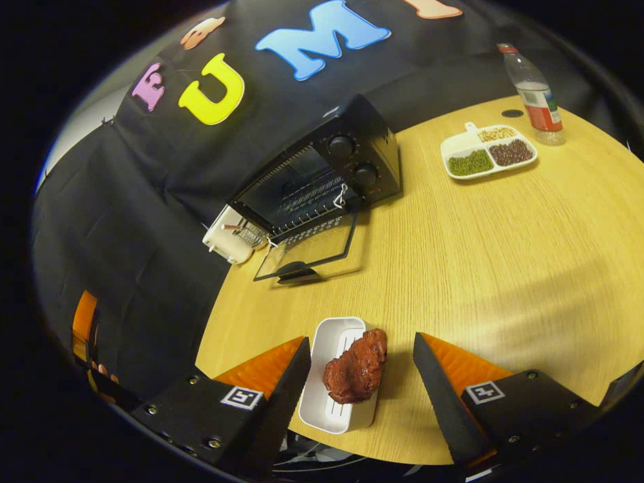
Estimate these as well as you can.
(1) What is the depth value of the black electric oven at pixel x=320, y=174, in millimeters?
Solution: Somewhere near 528 mm.
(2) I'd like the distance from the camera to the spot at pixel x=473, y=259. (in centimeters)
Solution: I'd say 19.8 cm.
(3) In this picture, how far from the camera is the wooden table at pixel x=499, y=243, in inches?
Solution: The camera is 7.1 in from the wooden table at pixel x=499, y=243.
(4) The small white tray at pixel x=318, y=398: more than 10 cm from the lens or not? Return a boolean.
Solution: true
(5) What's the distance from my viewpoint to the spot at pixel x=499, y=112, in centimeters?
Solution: I'd estimate 29.5 cm.
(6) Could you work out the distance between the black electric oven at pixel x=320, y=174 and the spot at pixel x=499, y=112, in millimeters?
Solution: That's roughly 479 mm.
